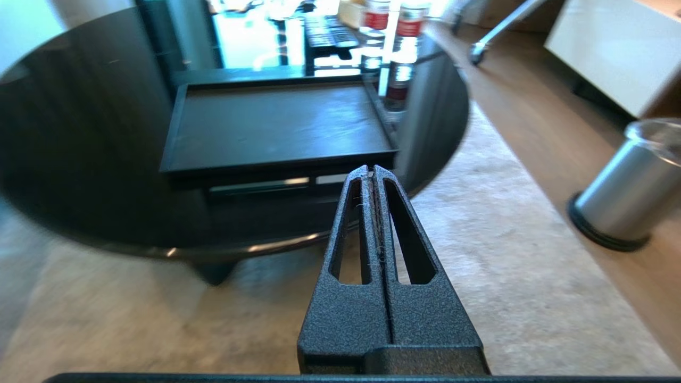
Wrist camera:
Not the pixel distance, the real one: how far is the surface at (601, 255) from the surface at (310, 180) in cm? Number only. -> 95.7
Not the pixel distance, the real one: how far is the surface at (524, 83) from the surface at (68, 161) in cm? Number only. -> 178.7
Not the pixel distance, the real one: how far is the surface at (630, 197) from the surface at (143, 139) in cm? Number only. -> 113.7
Could you estimate how far the surface at (143, 139) is from the camera in cm? Number only. -> 52.6
Distance of the surface at (283, 326) from the lens in cm? Number only. -> 81.9
how much farther is the surface at (524, 83) compared to the surface at (310, 180)
(in cm) Number only. -> 116.3
How much distance separates the camera from the surface at (601, 255) in cm? Number only. -> 98.9
Relative to the camera, is the surface at (68, 161) farther off than the surface at (630, 197)? -> No
